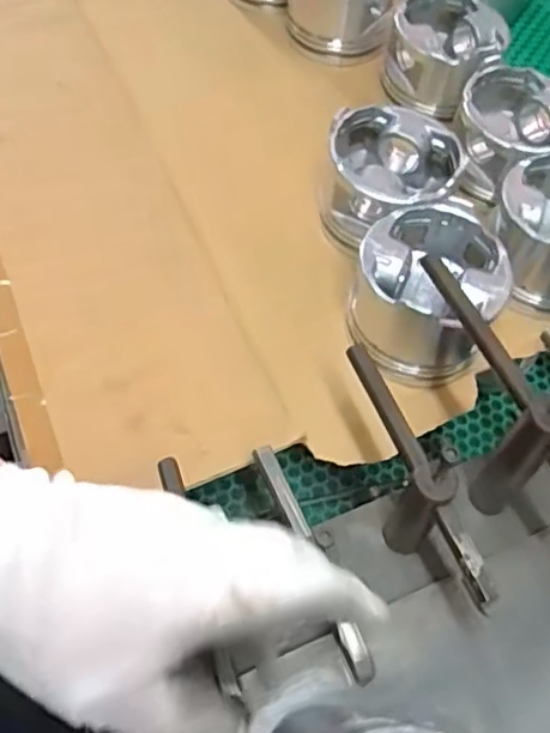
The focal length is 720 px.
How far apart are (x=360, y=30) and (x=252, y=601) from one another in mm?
581

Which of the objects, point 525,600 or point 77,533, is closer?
point 77,533

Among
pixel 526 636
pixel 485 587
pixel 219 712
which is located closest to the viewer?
pixel 219 712

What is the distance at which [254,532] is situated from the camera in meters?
0.30

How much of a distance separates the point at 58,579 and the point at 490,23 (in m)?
0.61

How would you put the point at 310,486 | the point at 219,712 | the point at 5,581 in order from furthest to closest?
the point at 310,486
the point at 219,712
the point at 5,581

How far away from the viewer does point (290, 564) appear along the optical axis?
0.951 ft

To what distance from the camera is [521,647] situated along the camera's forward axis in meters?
0.40

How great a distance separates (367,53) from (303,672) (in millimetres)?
568

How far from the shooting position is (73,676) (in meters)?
0.26

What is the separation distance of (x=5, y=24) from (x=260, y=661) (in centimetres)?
66.5

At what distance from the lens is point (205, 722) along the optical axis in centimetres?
28.8

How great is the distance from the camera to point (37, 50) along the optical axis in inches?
27.91

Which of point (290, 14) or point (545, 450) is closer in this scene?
point (545, 450)

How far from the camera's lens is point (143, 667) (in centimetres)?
26.2

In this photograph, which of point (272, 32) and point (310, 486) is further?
point (272, 32)

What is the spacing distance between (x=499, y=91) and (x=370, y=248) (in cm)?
25.3

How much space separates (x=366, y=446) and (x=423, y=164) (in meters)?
0.24

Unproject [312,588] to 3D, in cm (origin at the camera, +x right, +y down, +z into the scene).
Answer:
(1.4, 8.4, 28.2)

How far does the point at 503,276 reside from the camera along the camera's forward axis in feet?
1.55

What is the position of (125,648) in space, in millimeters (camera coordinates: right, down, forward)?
(-51, 96, 258)

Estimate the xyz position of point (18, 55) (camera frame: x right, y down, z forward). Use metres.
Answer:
(-0.260, -0.315, 0.702)

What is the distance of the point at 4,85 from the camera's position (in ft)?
2.23
